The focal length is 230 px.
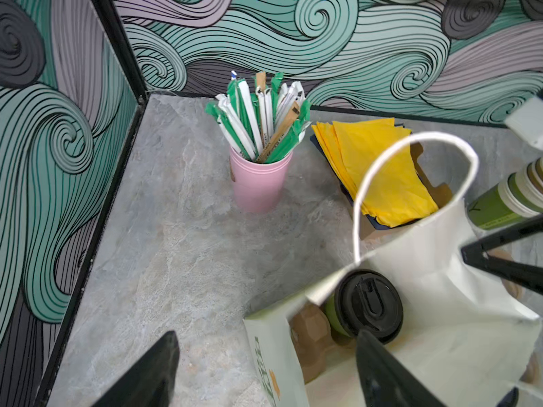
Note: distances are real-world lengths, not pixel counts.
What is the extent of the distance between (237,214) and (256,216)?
0.134 feet

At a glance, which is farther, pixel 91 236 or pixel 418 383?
pixel 91 236

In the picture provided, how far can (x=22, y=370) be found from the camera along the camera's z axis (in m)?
0.325

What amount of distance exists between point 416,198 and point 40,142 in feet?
2.252

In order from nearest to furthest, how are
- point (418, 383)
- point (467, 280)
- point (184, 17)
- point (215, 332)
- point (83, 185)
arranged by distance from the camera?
point (418, 383) → point (467, 280) → point (215, 332) → point (83, 185) → point (184, 17)

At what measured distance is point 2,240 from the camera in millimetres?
299

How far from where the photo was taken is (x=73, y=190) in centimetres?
41.8

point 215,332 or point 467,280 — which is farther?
point 215,332

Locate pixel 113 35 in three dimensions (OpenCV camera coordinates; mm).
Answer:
(-341, -339, 495)

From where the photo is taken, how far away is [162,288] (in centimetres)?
39.5

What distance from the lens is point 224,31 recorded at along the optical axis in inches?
20.39

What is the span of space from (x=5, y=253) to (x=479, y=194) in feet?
3.024

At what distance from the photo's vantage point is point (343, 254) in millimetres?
463

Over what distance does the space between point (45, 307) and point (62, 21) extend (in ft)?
1.460

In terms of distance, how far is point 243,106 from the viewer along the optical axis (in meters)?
0.351

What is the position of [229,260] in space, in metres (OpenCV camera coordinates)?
(-0.081, 0.102, 0.430)

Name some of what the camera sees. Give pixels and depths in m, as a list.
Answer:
- takeout coffee (369, 302): 0.284 m

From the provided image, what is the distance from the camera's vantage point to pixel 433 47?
55.2 centimetres
